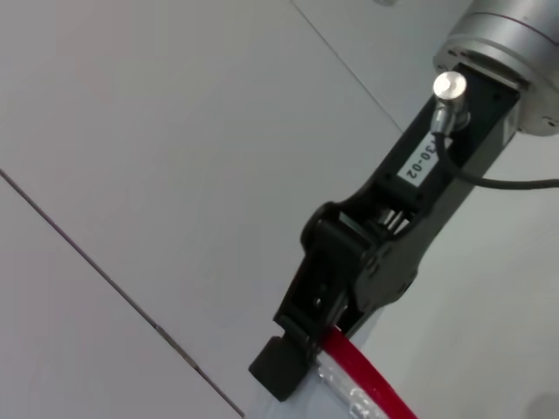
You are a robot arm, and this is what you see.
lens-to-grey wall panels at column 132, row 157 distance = 17.0 in
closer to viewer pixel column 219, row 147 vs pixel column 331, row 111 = Pixel column 219, row 147
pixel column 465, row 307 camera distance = 17.5 in
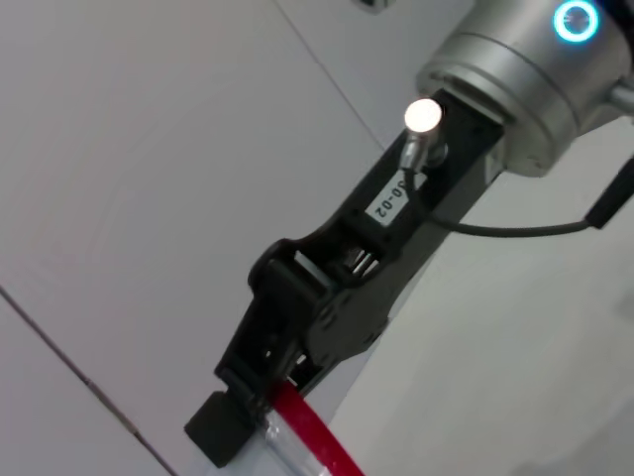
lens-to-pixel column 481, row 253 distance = 21.1 in
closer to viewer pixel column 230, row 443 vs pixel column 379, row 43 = Pixel column 230, row 443
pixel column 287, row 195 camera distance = 20.8 in
